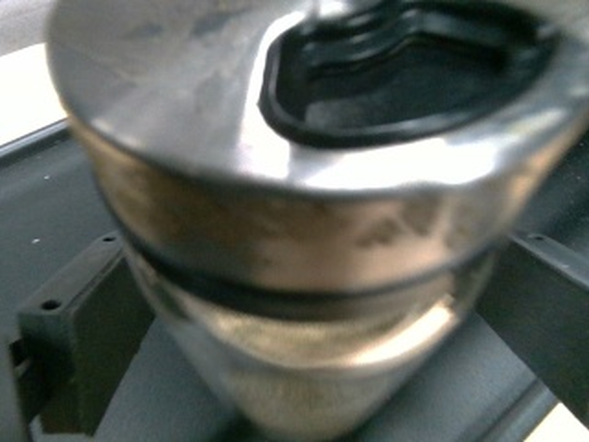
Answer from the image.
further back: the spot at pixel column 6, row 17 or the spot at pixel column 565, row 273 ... The spot at pixel column 6, row 17
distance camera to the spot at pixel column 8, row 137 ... 17.6 centimetres
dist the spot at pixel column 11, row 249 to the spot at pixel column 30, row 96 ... 9.0 centimetres
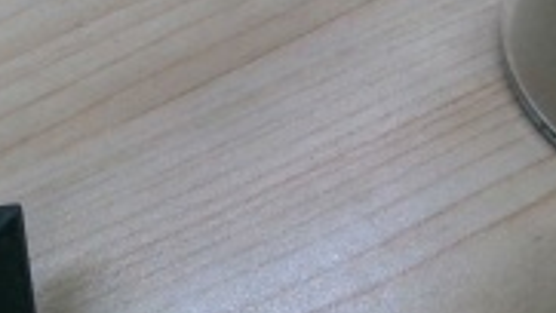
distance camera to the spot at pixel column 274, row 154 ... 12.4 centimetres
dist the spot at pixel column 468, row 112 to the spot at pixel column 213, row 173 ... 5.0 centimetres
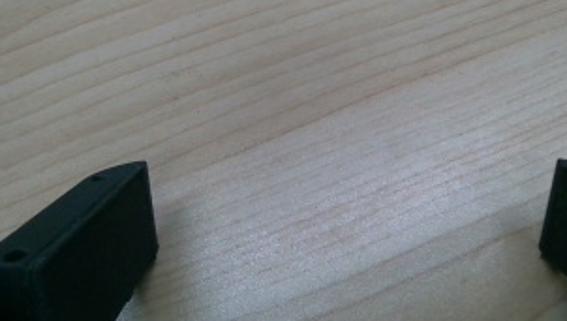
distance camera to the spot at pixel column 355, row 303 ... 10.2 centimetres
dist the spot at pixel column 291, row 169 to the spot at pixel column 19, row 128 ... 8.5 centimetres
